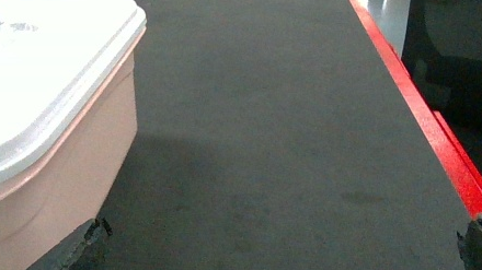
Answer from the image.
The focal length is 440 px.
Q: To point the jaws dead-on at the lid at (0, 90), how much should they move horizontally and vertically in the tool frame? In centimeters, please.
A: 16.9 centimeters left, 5.0 centimeters down
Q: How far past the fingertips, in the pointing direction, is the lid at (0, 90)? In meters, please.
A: around 0.184 meters
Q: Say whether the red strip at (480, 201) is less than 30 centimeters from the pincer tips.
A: no
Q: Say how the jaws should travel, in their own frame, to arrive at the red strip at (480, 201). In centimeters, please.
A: 22.2 centimeters right, 20.4 centimeters down, 26.4 centimeters forward
